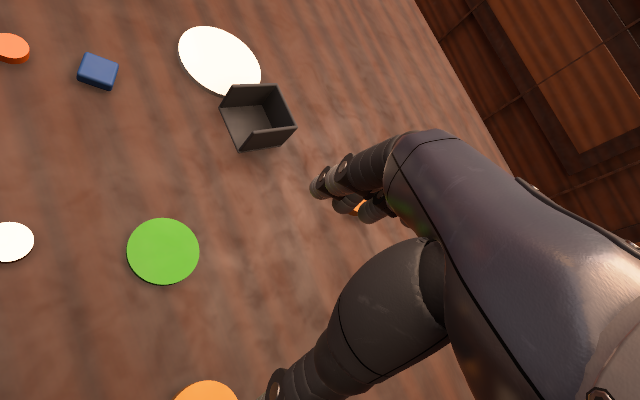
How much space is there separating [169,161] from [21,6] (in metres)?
0.193

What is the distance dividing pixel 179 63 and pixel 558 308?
448mm

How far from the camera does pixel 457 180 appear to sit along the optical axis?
0.104 meters

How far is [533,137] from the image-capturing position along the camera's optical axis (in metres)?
1.602

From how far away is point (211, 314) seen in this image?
1.127 feet

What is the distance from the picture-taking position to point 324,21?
619 mm

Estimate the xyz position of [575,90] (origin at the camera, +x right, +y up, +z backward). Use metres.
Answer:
(0.940, 0.403, -1.435)

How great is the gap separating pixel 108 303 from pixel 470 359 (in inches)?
11.87

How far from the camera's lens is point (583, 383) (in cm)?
6.1

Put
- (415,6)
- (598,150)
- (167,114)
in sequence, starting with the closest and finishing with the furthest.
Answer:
(167,114)
(415,6)
(598,150)

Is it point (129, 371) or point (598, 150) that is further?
point (598, 150)

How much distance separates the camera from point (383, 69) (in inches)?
25.88

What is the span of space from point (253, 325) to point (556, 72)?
5.170ft

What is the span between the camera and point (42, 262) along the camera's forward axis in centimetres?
29.1

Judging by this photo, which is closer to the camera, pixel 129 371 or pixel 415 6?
pixel 129 371

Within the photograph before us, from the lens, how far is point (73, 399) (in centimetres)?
27.0

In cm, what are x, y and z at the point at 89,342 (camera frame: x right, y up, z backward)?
(-17.0, -10.5, -28.8)

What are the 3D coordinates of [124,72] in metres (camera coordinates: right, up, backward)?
(-0.196, 0.128, -0.391)

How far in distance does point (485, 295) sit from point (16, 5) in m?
0.464

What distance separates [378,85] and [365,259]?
0.306m

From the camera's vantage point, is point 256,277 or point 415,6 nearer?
point 256,277

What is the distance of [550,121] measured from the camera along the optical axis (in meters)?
1.523

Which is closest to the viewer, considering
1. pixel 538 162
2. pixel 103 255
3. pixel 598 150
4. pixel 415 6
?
pixel 103 255
